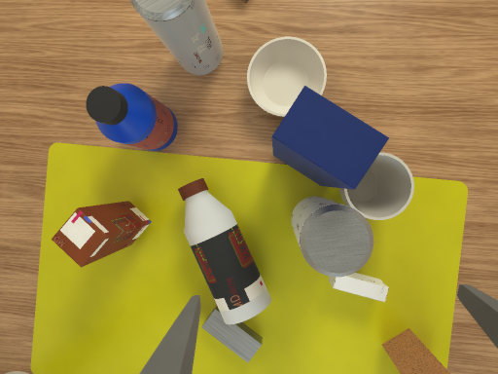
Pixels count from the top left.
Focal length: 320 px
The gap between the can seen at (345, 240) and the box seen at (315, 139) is 0.5 inches.
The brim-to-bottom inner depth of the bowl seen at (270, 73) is 0.9 inches.
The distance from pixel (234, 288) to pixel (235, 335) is 3.0 inches.
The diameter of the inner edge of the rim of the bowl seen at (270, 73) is 3.1 inches.
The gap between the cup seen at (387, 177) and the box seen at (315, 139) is 0.2 inches.
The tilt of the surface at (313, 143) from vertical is 90 degrees.
